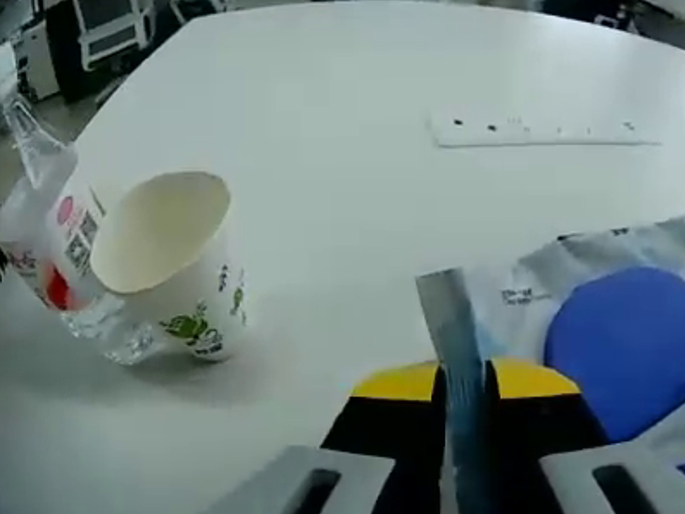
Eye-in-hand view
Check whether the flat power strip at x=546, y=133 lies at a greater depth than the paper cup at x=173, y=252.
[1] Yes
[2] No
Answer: [1] Yes
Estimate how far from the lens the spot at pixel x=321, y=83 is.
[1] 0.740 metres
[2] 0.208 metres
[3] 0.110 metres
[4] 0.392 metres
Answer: [4] 0.392 metres
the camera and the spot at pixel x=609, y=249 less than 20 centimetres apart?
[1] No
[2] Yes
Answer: [2] Yes
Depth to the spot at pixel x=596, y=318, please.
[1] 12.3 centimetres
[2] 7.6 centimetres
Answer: [1] 12.3 centimetres
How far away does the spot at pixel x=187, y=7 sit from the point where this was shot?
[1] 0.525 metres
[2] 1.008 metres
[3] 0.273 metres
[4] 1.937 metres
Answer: [4] 1.937 metres
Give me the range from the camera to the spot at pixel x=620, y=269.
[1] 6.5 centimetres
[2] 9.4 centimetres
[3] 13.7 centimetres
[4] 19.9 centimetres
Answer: [3] 13.7 centimetres
